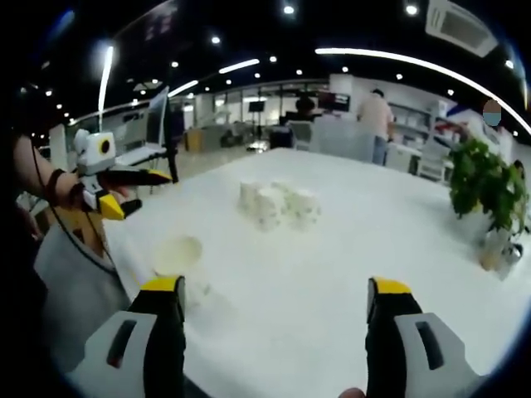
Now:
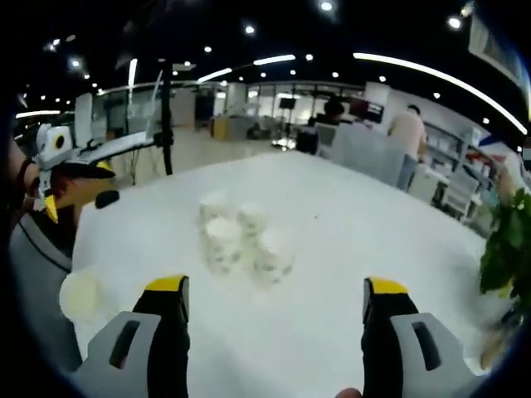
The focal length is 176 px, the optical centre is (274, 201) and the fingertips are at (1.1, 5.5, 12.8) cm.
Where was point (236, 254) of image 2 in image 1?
[282, 208]
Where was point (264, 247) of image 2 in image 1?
[303, 195]
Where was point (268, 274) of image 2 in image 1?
[308, 215]
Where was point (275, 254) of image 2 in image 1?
[312, 197]
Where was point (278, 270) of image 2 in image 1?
[314, 212]
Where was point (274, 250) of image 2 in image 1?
[310, 195]
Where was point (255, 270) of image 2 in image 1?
[297, 217]
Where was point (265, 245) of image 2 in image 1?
[302, 194]
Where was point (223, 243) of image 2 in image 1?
[274, 201]
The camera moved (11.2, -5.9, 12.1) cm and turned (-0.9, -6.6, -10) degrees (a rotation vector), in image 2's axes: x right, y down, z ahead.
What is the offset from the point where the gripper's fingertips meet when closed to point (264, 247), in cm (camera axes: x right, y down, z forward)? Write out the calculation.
Match in image 1: (303, 195)
Lens distortion: small
With the camera's turn undone = (303, 195) rotated by (0.9, 6.6, 10) degrees = (325, 199)
Shift in x = 325 - 264 = 61 px
Pixels from centre = 325 - 274 = 51 px
Depth = (focal length · move right - pixels from centre · move ahead) / shift = (176 · 11.2 - 51 · 12.1) / 61 = (1971.2 - 617.1) / 61 = 1354.1 / 61 = 22.2 cm
Right of the camera = (x - centre x) · depth / focal length = (264 - 274) · 22.2 / 176 = -1.3 cm
Down from the camera = (y - centre y) · depth / focal length = (247 - 201) · 22.2 / 176 = 5.8 cm
Offset = (right, down, depth) - fingertips = (-1.3, 5.8, 22.2) - (1.1, 5.5, 12.8) = (-2.4, 0.3, 9.4) cm
Between the fingers? no
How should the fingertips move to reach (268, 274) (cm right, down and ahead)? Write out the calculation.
Match in image 1: (308, 215)
Lens distortion: small
With the camera's turn undone = (308, 215) rotated by (0.9, 6.6, 10) degrees = (327, 220)
Shift in x = 327 - 268 = 59 px
Pixels from centre = 327 - 274 = 53 px
Depth = (focal length · move right - pixels from centre · move ahead) / shift = (176 · 11.2 - 53 · 12.1) / 59 = (1971.2 - 641.3) / 59 = 1329.9 / 59 = 22.5 cm
Right of the camera ≈ -0.8 cm
Down from the camera ≈ 9.9 cm
Offset = (right, down, depth) - fingertips = (-0.8, 9.9, 22.5) - (1.1, 5.5, 12.8) = (-1.9, 4.4, 9.7) cm
Between the fingers? no
